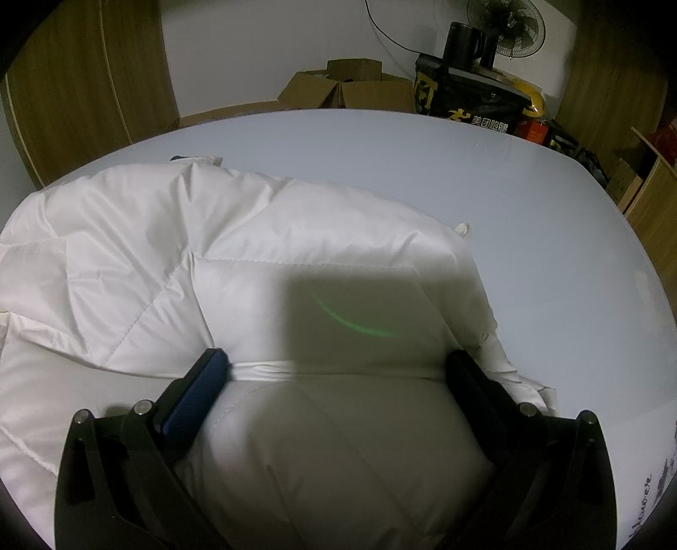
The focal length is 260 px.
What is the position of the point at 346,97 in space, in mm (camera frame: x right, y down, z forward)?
(42, -693, 812)

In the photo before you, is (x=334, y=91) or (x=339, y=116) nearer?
(x=339, y=116)

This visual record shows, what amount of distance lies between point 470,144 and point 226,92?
155.2 cm

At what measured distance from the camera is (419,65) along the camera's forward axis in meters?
1.021

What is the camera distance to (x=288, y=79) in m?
1.150

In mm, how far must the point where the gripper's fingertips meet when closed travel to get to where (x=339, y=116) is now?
282

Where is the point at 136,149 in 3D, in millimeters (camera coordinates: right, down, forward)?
(-329, -215, 296)

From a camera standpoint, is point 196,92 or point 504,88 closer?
point 504,88

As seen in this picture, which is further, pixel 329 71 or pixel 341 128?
pixel 329 71

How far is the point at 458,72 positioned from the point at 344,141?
113.6 cm

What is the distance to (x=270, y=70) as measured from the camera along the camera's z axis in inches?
42.75

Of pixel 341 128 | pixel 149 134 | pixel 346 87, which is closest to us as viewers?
pixel 341 128

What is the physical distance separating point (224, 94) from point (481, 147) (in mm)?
1570

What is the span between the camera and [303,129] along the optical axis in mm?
251

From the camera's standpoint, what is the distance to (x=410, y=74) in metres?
1.127

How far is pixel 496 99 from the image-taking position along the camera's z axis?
866 millimetres

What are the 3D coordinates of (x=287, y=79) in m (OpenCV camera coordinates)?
(-0.277, -1.145, 1.147)

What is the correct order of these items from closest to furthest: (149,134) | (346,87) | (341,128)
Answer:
(341,128) < (346,87) < (149,134)

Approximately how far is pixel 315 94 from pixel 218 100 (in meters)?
0.837

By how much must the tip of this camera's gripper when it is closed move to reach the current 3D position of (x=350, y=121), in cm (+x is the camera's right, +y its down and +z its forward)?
(1.6, -22.5, 14.1)

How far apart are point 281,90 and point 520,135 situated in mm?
1413

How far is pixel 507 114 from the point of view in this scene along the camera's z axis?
92.9 cm

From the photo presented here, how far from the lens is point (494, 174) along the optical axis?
22.4 centimetres

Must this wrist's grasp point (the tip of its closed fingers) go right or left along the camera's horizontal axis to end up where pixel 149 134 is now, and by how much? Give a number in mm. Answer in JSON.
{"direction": "left", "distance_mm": 986}

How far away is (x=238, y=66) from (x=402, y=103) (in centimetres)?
95.6

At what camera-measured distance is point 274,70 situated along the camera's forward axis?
3.589 ft
